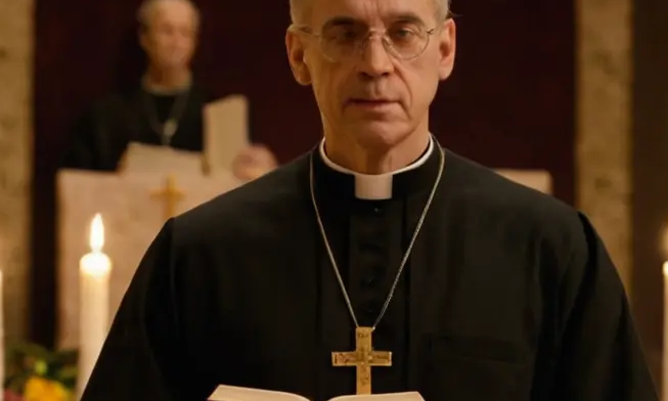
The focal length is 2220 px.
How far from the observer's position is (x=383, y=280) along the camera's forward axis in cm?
349

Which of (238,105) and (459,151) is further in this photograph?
(459,151)

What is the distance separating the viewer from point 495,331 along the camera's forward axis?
132 inches

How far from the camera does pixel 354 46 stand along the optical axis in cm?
332

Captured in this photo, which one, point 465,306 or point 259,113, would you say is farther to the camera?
point 259,113

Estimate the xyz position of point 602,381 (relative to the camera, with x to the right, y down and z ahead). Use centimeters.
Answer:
(39, 27, 327)

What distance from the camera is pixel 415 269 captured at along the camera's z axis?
3495 millimetres

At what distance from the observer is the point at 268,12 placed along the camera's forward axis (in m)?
9.98

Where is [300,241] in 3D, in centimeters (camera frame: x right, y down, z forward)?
(-5, 7, 353)

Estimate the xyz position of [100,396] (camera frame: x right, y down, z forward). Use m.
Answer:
(-0.35, 0.29, 3.29)

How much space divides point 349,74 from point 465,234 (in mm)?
379

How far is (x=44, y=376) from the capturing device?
711 cm

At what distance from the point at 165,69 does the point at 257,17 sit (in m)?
0.68

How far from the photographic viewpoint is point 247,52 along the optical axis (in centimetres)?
997

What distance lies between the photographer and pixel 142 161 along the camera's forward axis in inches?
321

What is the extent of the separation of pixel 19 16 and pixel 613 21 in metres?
2.57

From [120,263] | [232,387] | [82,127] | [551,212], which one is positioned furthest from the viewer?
[82,127]

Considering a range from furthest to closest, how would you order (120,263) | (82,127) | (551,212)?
(82,127) → (120,263) → (551,212)

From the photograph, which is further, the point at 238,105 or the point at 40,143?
the point at 40,143

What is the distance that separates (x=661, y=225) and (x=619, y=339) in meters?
6.83

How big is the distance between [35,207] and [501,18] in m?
2.22

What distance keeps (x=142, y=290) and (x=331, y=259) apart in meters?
0.31

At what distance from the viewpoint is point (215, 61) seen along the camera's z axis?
393 inches
